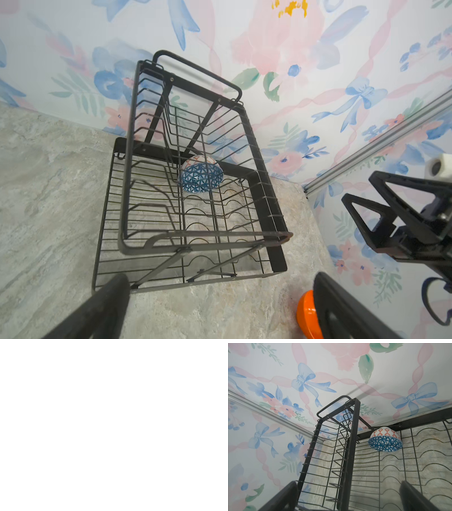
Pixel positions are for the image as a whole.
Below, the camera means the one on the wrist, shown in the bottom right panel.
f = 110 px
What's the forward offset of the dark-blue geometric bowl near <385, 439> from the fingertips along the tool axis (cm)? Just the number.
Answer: 22.9
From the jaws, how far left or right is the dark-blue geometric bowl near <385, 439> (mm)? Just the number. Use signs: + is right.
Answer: 121
